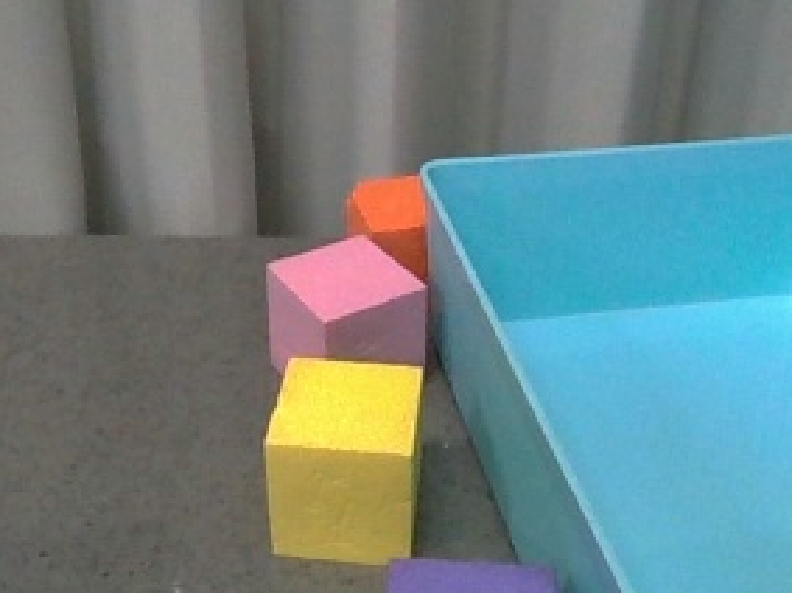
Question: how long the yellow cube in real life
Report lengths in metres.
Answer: around 0.081 m

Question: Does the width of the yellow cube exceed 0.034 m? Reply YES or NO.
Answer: YES

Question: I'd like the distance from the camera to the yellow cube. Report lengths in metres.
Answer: around 0.425 m

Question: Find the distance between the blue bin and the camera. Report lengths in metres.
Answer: around 0.583 m

